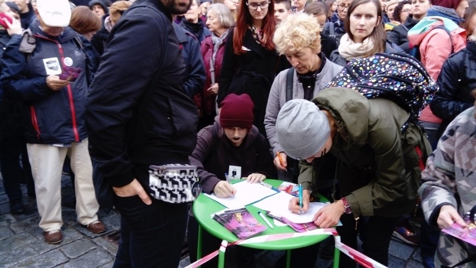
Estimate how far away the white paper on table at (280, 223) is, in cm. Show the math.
Endpoints: (272, 219), (287, 225)
Actual size ~ 8.7 cm
Size in the image = sqrt((287 - 272)**2 + (225 - 219)**2) = 16 px
Focal length ~ 380 px
Depth = focal length * actual size / size in the image = 380 * 8.7 / 16 = 206.6 cm
